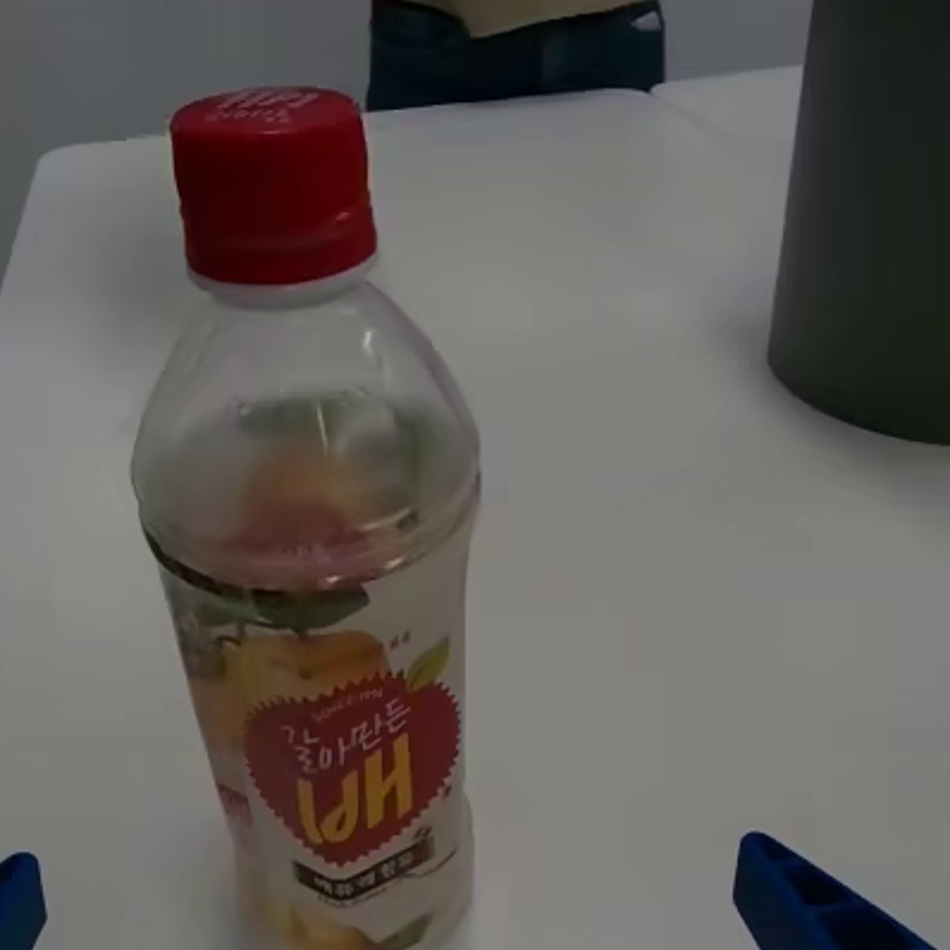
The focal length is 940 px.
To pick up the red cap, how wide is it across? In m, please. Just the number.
0.029

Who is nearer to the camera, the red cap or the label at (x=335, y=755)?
red cap

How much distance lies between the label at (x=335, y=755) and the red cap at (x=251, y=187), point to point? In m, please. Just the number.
0.107

